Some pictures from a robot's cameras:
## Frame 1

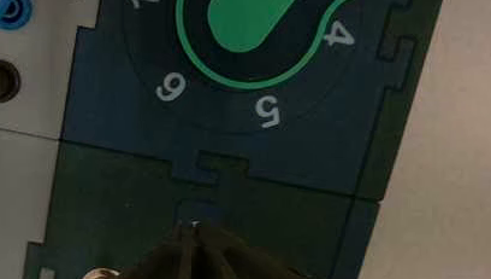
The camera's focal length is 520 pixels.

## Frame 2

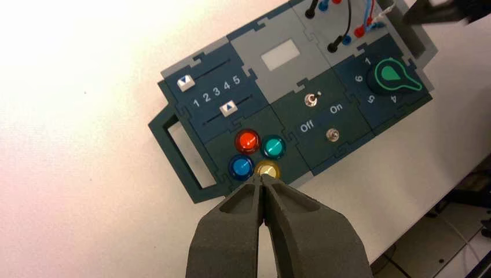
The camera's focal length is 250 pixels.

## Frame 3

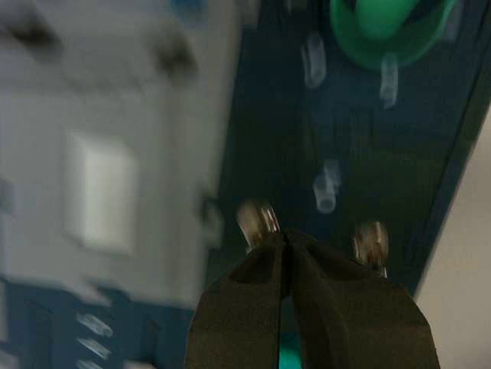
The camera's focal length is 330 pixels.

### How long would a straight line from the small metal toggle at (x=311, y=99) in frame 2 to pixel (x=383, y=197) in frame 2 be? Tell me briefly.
They're about 22.0 cm apart.

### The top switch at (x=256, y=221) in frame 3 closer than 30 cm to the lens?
yes

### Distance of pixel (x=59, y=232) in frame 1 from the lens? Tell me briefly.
Looks like 17.0 cm.

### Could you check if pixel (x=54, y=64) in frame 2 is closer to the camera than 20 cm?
no

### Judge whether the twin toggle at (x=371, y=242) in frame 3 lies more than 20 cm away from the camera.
no

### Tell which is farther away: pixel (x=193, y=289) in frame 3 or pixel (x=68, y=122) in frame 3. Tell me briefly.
I think pixel (x=193, y=289) in frame 3.

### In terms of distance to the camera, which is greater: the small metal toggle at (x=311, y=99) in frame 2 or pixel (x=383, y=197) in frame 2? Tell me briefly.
pixel (x=383, y=197) in frame 2

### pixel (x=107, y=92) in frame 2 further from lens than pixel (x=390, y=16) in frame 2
yes

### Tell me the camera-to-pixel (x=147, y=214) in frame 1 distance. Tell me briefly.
It's roughly 17.2 cm from the lens.

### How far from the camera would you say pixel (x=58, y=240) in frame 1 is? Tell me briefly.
Around 17.0 cm.

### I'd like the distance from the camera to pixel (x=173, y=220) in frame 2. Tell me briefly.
38.7 cm.

